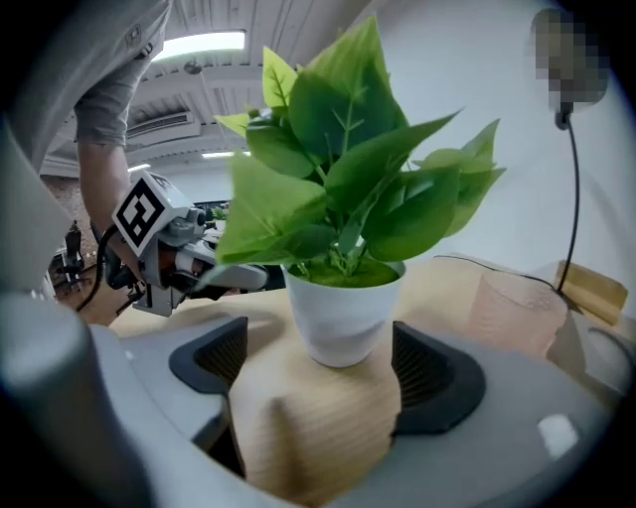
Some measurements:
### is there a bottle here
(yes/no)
no

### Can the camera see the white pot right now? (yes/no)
yes

